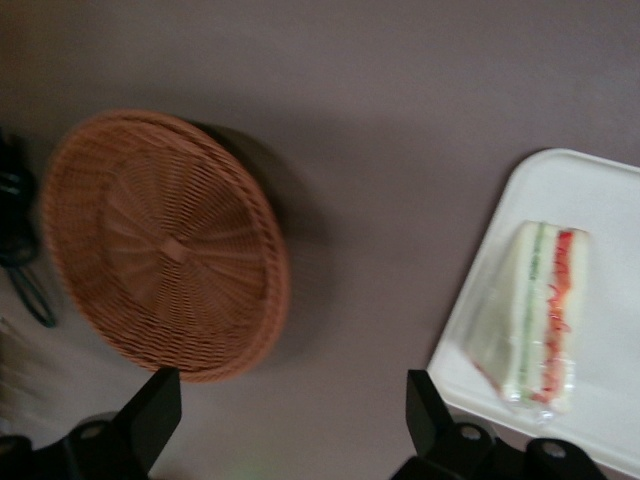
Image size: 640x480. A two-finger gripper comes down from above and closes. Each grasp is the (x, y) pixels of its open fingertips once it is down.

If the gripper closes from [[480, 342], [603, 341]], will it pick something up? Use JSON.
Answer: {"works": true}

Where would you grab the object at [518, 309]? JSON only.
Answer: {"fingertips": [[477, 332], [601, 355]]}

